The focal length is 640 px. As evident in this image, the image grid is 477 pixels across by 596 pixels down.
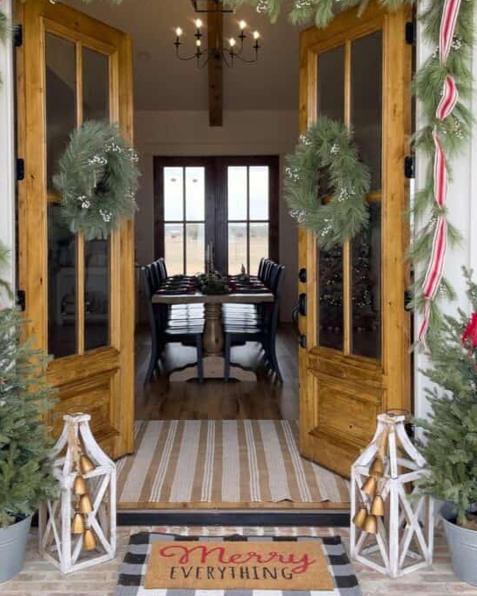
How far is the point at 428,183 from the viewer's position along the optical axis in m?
3.01

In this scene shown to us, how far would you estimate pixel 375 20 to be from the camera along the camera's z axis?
3.14 metres

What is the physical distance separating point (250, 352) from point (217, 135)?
3.77 meters

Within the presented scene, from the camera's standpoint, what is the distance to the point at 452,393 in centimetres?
297

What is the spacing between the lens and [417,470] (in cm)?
277

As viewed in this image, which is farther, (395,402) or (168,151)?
(168,151)

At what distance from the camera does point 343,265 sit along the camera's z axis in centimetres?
341

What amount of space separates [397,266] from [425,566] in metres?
1.34

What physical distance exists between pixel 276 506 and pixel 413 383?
2.97 ft

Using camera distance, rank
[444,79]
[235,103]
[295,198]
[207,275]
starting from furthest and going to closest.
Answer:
[235,103] → [207,275] → [295,198] → [444,79]

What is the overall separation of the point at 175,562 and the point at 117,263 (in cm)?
161

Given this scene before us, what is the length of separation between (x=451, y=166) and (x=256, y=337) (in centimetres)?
299

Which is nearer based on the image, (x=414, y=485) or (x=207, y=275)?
(x=414, y=485)

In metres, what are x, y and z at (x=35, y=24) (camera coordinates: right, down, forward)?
(-1.01, -1.36, 3.04)

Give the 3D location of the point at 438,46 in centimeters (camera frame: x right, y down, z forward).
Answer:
(94, -118, 294)

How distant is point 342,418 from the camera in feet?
11.5

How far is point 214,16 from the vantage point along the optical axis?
6759 mm

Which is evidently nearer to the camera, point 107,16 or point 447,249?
point 447,249

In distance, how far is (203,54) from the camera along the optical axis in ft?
25.4

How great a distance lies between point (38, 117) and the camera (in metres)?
3.08

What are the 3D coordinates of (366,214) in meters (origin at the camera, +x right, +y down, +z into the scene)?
(0.66, -0.43, 3.26)

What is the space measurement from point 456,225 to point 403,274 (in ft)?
1.14

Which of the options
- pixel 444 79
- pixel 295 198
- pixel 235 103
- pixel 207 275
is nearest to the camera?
pixel 444 79
